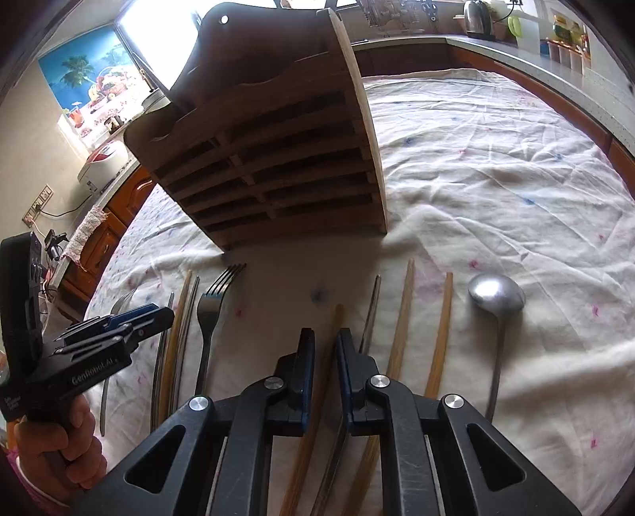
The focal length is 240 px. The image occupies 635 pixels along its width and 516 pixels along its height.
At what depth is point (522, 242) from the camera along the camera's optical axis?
116 millimetres

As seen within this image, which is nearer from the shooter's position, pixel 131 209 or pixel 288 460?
pixel 288 460

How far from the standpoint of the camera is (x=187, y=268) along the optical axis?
0.684 feet

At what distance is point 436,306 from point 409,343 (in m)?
0.025

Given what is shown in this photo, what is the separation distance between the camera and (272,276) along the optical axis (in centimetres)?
16.7

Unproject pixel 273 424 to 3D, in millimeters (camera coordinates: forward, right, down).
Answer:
(61, -15, 45)

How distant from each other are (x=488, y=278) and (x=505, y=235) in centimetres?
3.7

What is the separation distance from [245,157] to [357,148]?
2.40 inches

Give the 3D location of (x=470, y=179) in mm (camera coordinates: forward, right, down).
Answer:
(156, 116, -73)

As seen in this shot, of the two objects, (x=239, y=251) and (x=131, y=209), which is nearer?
(x=239, y=251)

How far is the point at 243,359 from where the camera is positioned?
0.139 metres

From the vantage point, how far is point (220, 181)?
13.6cm

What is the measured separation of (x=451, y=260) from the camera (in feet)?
0.423

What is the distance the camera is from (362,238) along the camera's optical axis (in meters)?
0.159

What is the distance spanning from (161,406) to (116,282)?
0.244m

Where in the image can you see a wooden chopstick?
[331,345]

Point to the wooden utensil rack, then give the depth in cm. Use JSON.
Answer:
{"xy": [286, 158], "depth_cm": 11.9}

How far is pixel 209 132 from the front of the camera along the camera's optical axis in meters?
0.105

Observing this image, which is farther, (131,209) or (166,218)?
(131,209)
